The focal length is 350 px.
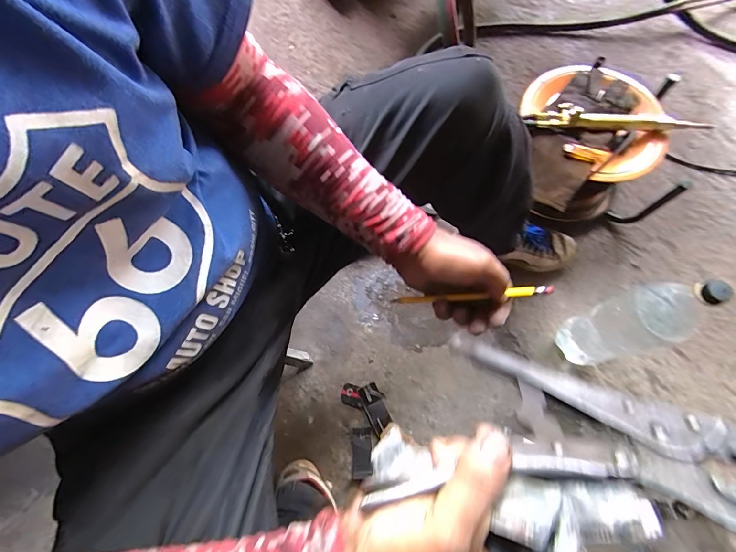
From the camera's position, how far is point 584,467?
193 millimetres

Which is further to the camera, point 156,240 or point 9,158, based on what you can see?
point 156,240

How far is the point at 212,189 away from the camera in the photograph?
10.60 inches

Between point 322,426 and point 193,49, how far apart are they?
654 mm

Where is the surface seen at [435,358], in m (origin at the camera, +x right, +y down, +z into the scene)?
(0.143, 0.176, 0.734)

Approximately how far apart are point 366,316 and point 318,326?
0.108 metres

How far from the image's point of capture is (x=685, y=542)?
61.3cm

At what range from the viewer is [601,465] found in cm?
19.1

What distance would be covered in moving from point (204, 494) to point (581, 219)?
880 millimetres

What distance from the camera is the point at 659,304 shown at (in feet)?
1.827

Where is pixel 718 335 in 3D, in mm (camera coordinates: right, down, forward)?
(753, 128, 744)

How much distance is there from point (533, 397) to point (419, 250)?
0.153 m

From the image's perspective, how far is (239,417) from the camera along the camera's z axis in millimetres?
309

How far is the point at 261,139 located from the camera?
0.301 m

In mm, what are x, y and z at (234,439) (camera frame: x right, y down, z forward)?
(-115, 140, 297)

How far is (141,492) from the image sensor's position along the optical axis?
0.879ft

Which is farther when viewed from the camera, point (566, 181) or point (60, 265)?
point (566, 181)

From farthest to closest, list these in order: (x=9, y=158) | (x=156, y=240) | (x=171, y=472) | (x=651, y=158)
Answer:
(x=651, y=158) > (x=171, y=472) > (x=156, y=240) > (x=9, y=158)

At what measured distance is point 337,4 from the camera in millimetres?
1166

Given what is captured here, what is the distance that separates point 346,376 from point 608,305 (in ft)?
1.668

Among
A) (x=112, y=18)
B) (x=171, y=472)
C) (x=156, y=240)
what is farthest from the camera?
(x=171, y=472)

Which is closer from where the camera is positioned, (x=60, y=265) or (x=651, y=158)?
(x=60, y=265)

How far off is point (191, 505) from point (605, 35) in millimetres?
1441
